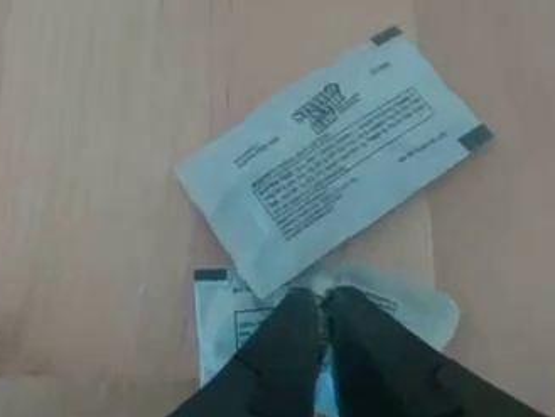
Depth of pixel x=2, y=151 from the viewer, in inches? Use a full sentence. The range from the camera to pixel x=2, y=151 is 4.4 in.
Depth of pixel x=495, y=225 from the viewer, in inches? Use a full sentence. The range from the camera to pixel x=495, y=225 is 4.3 in.
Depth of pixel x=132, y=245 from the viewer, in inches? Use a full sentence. The range from the camera to pixel x=132, y=245 is 4.2 in.
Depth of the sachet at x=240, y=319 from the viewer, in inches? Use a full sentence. The range from the camera to the sachet at x=240, y=319 is 4.1 in.
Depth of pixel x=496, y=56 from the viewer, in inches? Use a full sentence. The range from the camera to pixel x=496, y=56 is 4.7 in.
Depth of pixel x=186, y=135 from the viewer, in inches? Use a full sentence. The range from the camera to pixel x=186, y=135 is 4.5 in.
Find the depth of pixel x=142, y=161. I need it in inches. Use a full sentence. Along the camera's viewing axis, pixel x=142, y=161 is 4.4 in out.
